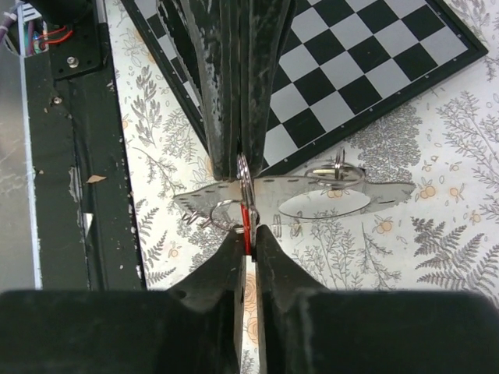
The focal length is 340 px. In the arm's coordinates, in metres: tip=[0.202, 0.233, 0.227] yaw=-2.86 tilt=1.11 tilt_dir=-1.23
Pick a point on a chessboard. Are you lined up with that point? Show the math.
Chessboard: pixel (372, 50)
Spot straight below the gripper: (280, 255)
Offset right in the picture: about 0.110 m
Offset up in the picture: about 0.223 m
Picture right, in the arm's axes = (cos(yaw), sin(yaw)) = (cos(-2.86), sin(-2.86)) = (-0.961, -0.278)
Picture up, in the arm's axes = (-sin(yaw), cos(yaw)) = (0.278, -0.961)
Move = offset right * picture right + offset up * picture up = 0.110 * (-0.961, -0.278) + 0.223 * (0.278, -0.961) = (-0.044, -0.245) m
New position = tip + move = (0.202, 0.233) + (-0.044, -0.245) = (0.158, -0.012) m
Length of the move = sqrt((-0.044)^2 + (-0.245)^2) = 0.249 m
Lined up (within 0.02 m)? 0.249 >= 0.02, so no
